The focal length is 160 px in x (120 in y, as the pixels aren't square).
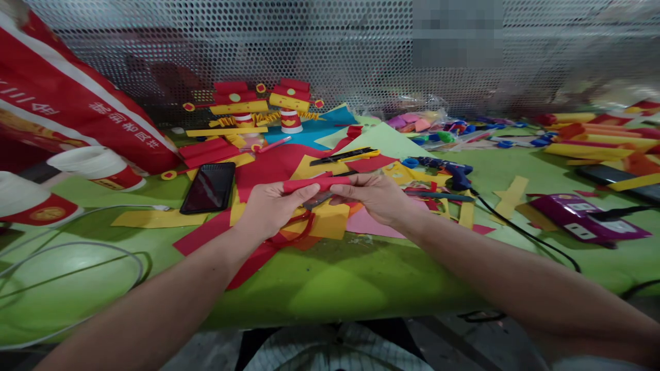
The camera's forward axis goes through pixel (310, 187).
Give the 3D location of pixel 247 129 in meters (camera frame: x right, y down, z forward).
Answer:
(-0.184, -0.227, 0.475)

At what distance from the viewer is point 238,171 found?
0.38m

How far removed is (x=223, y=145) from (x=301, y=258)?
0.39m

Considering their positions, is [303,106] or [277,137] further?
[277,137]

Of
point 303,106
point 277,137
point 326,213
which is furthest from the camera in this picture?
point 277,137

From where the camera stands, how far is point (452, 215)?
280 millimetres

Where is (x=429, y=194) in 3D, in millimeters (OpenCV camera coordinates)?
(226, 16, 306)

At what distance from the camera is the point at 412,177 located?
12.40 inches

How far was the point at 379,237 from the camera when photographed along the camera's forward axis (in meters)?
0.25

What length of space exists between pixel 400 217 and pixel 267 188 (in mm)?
157

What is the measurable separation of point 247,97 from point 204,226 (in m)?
0.43

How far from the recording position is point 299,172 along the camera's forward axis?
0.37 metres

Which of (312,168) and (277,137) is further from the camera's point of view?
(277,137)

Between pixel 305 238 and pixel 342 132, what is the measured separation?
41.3cm

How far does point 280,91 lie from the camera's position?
42.6 cm

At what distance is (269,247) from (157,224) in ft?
0.65

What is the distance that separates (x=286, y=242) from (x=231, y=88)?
49.8cm

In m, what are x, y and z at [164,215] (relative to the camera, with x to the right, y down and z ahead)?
(-0.255, 0.062, 0.283)

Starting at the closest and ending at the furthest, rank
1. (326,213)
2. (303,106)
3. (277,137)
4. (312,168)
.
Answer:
(326,213), (312,168), (303,106), (277,137)

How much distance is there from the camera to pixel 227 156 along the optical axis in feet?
1.31

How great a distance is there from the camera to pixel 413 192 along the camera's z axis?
31.0cm

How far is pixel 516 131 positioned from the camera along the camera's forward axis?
531 millimetres
